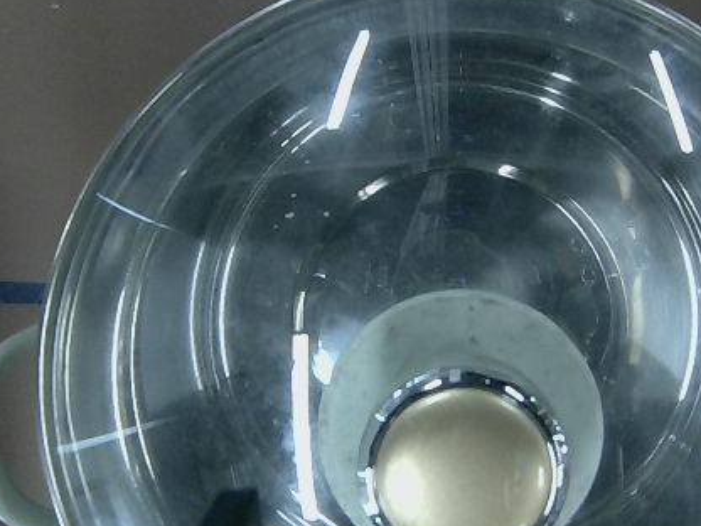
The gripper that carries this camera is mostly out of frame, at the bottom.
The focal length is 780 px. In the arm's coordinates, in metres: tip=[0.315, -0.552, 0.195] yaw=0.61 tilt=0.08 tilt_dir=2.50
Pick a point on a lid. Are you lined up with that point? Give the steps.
Lid: pixel (541, 349)
Going straight down, the gripper lands at: (493, 500)
Offset right in the picture ≈ 0.013 m
Offset up in the picture ≈ 0.027 m
Picture right, in the arm's axes = (cos(yaw), sin(yaw)) = (cos(0.61), sin(0.61)) = (0.820, 0.573)
Picture up, in the arm's axes = (-sin(yaw), cos(yaw)) = (-0.573, 0.820)
Move = offset right × picture right + offset up × picture up = 0.013 × (0.820, 0.573) + 0.027 × (-0.573, 0.820) = (-0.005, 0.030) m
Target = tip + move = (0.315, -0.552) + (-0.005, 0.030) = (0.310, -0.522) m
Length of the move = √((-0.005)² + 0.030²) = 0.030 m
Lined up (within 0.02 m)? 0.030 ≥ 0.02, so no
